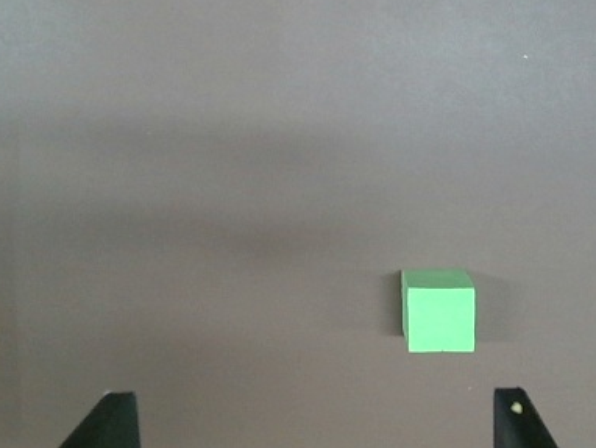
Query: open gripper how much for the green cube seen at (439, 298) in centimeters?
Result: Approximately 6.3cm.
